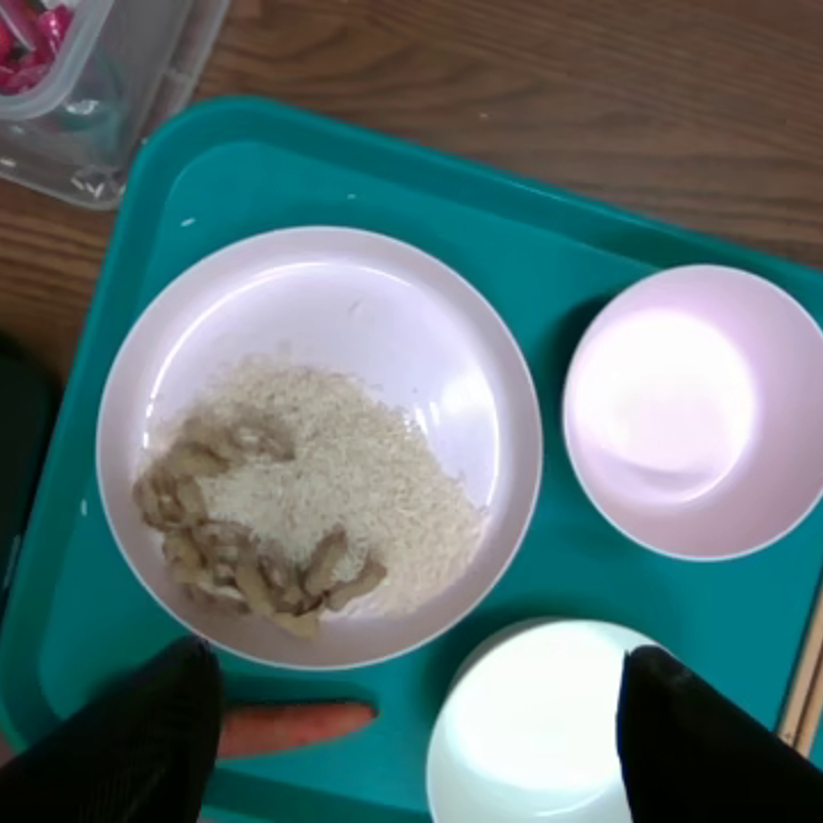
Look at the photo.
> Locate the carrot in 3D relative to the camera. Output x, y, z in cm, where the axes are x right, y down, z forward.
[-6.6, 13.3, 31.2]
